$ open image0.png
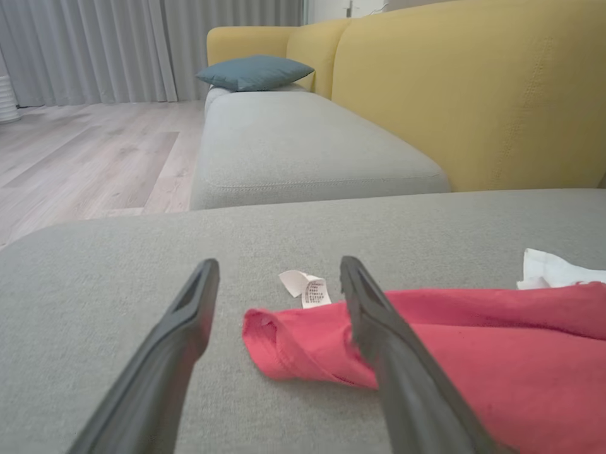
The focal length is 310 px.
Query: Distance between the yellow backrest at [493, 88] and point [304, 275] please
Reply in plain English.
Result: The 3D distance between the yellow backrest at [493, 88] and point [304, 275] comes to 24.1 inches.
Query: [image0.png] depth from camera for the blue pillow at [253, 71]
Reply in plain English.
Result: The camera sees the blue pillow at [253, 71] at a depth of 63.0 inches.
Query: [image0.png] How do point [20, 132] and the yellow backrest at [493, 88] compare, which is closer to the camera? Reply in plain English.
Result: Between point [20, 132] and the yellow backrest at [493, 88], the one more in the foreground is the yellow backrest at [493, 88].
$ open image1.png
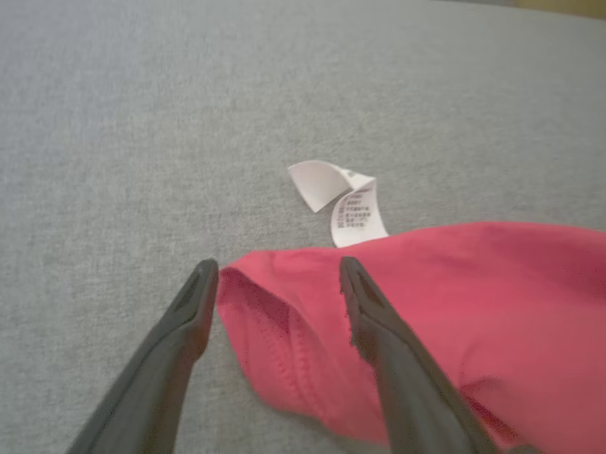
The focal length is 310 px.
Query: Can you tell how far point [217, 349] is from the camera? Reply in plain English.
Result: In camera coordinates, point [217, 349] has a depth of 4.3 inches.
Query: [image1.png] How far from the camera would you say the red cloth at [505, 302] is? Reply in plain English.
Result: The depth of the red cloth at [505, 302] is 5.1 inches.
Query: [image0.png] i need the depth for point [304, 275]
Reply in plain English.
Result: Point [304, 275] lies at roughly 11.1 inches from the camera.
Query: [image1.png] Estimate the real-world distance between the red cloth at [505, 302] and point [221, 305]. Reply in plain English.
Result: A straight line from the red cloth at [505, 302] to point [221, 305] would be 4.5 inches long.
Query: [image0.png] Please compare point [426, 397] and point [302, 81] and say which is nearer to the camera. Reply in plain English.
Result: Between point [426, 397] and point [302, 81], the one that comes first in depth is point [426, 397].
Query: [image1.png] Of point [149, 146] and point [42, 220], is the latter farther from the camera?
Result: no
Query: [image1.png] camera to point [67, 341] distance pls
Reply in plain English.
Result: Measured from the camera, point [67, 341] is 4.0 inches away.
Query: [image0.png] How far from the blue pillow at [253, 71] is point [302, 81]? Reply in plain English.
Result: Point [302, 81] and the blue pillow at [253, 71] are 15.9 inches apart.
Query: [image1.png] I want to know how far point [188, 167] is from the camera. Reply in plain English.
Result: Point [188, 167] sits 5.6 inches from the camera.
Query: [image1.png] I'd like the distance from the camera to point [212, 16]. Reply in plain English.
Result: The camera is separated from point [212, 16] by 8.2 inches.
